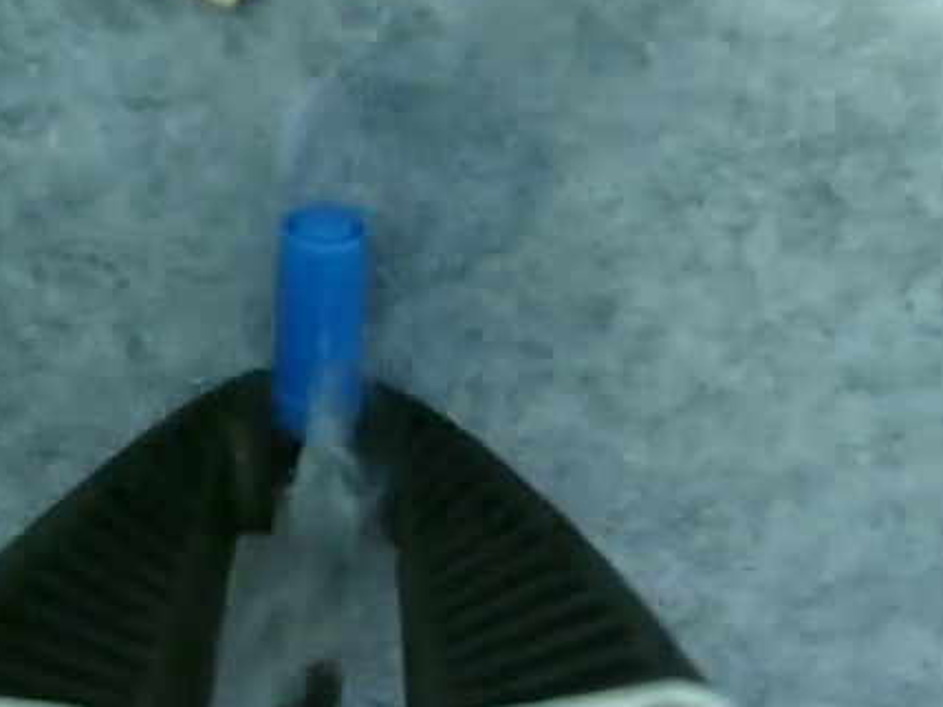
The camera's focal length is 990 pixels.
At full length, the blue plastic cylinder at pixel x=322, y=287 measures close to 2 cm.
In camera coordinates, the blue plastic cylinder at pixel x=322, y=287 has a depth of 11 cm.
